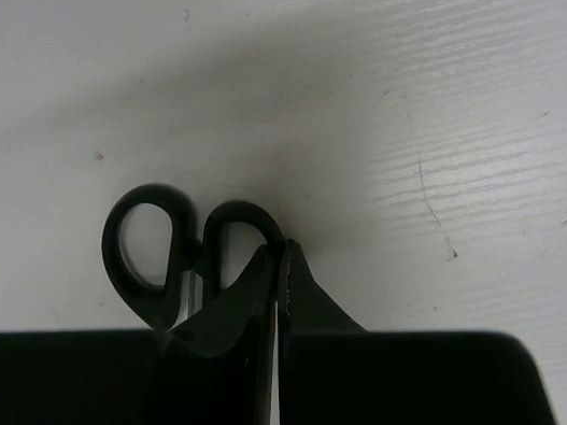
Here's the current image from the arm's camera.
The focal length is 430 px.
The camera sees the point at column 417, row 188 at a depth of 0.137 metres.
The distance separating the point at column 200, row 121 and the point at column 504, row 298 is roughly 0.126 metres.
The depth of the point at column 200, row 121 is 0.134 metres.
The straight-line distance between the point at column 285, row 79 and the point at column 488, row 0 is 0.059 metres.
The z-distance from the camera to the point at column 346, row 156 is 0.135 metres.
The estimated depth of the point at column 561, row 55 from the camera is 0.113 metres.
